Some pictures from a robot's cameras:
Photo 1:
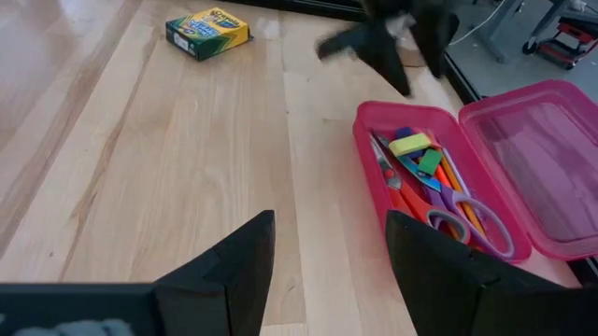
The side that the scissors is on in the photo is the right.
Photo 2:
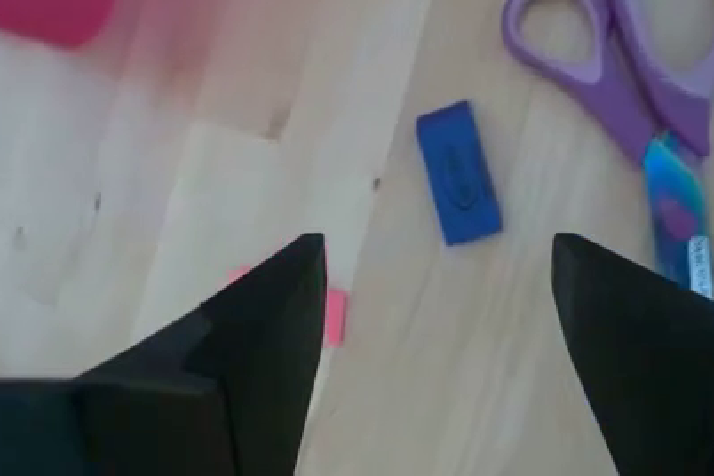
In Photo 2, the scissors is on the right.
